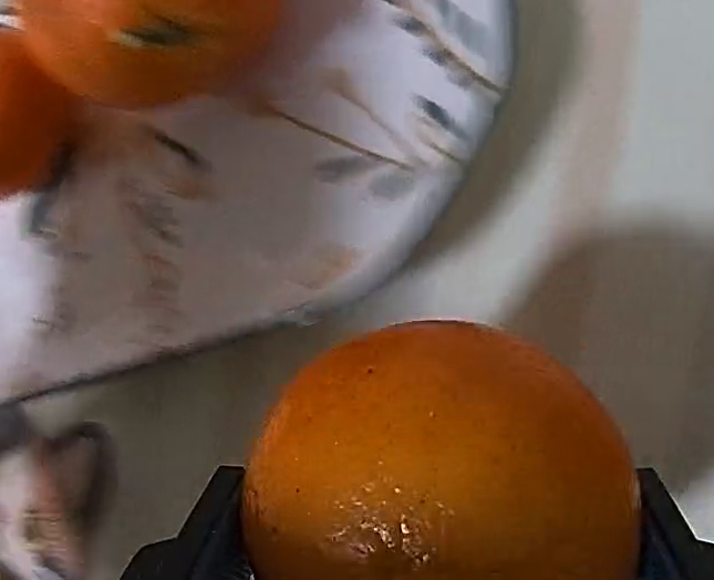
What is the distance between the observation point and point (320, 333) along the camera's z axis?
188mm

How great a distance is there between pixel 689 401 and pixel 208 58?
0.463 ft

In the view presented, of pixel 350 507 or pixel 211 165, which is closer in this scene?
pixel 350 507

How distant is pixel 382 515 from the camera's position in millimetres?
85

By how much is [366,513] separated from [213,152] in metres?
0.143

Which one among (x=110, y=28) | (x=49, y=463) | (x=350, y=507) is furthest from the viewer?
(x=49, y=463)

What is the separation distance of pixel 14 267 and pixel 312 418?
194mm

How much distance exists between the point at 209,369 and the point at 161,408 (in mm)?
24

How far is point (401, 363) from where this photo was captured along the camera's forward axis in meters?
0.096

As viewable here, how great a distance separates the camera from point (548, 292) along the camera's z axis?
162mm

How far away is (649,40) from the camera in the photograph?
0.512ft

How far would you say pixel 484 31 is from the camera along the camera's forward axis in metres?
0.148

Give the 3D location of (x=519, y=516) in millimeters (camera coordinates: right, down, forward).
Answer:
(20, 29, 82)

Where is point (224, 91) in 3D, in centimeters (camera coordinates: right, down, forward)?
(-4.2, -6.1, 20.2)

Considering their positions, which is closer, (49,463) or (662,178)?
(662,178)

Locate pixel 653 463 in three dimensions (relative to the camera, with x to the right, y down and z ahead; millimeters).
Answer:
(69, 41, 146)

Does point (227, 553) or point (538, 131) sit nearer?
point (227, 553)

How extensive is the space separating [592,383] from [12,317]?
205 millimetres

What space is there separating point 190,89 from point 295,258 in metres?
0.052

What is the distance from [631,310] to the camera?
0.501 feet

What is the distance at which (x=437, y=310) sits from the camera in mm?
174

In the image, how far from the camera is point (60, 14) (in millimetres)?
145

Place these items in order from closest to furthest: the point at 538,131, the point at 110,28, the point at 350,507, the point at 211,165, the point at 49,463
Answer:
1. the point at 350,507
2. the point at 110,28
3. the point at 538,131
4. the point at 211,165
5. the point at 49,463
